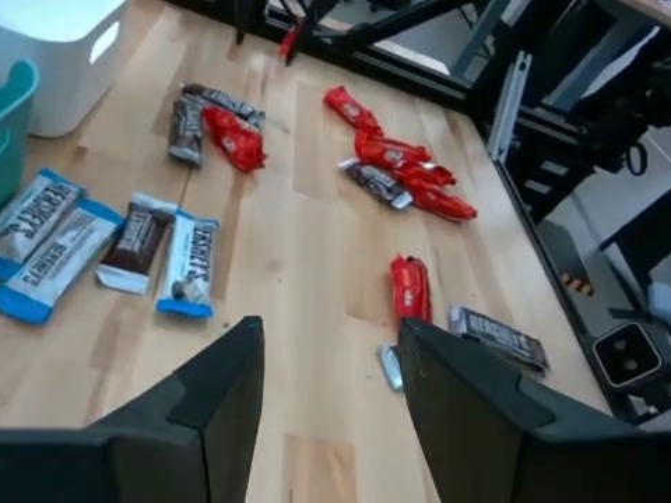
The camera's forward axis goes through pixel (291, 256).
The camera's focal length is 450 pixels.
<question>Output the position of the red candy bar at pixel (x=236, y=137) minus the position of the fingertips, along camera axes x right, y down, z forward, in centimeters.</question>
<answer>(-5.8, -12.1, 28.2)</answer>
